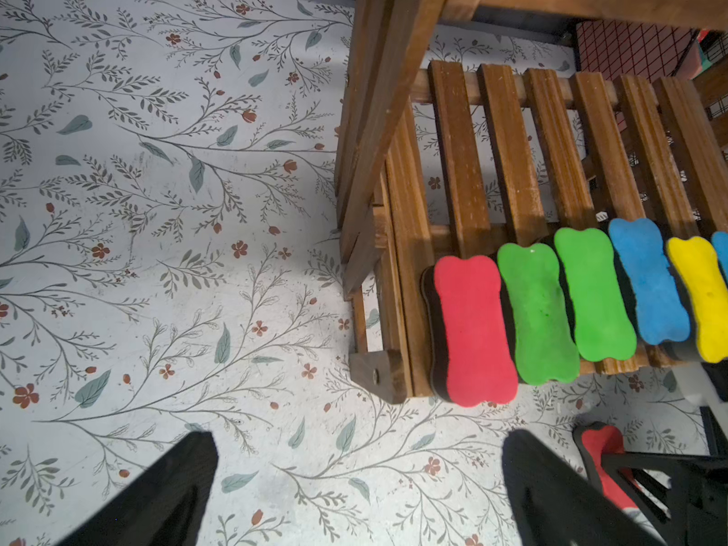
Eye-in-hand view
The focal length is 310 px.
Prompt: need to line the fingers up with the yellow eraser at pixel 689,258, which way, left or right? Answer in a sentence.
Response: Relative to my fingers, the yellow eraser at pixel 689,258 is on my right.

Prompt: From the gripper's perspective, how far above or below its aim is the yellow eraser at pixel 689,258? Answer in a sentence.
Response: To line the gripper up with the yellow eraser at pixel 689,258 in its own frame, it must move 1.3 centimetres up.

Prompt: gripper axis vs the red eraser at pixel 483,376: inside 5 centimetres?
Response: no

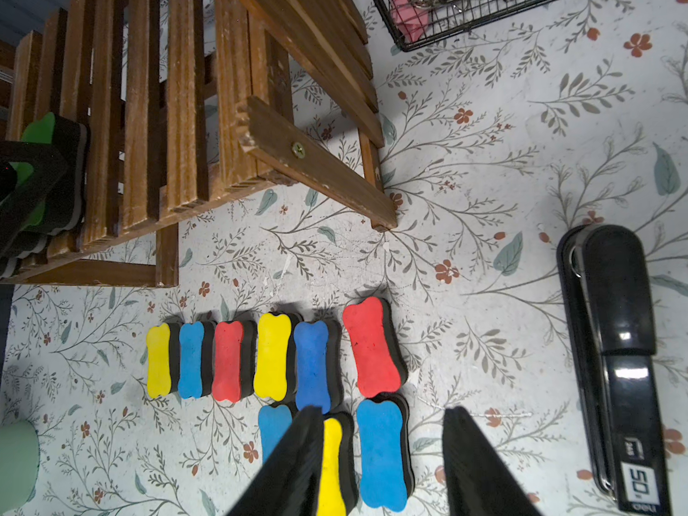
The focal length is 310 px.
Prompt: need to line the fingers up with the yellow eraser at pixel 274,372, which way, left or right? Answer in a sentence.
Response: Relative to my fingers, the yellow eraser at pixel 274,372 is on my left.

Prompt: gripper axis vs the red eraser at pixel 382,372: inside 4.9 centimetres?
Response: no

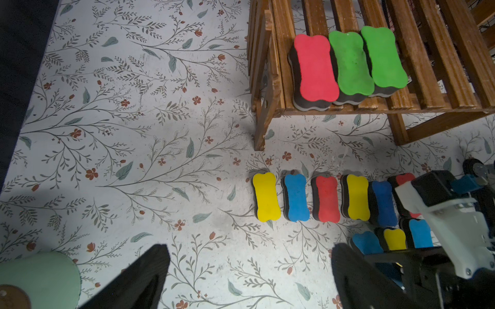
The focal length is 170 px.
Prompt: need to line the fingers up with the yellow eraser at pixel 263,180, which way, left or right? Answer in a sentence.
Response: Relative to my fingers, the yellow eraser at pixel 263,180 is on my right.

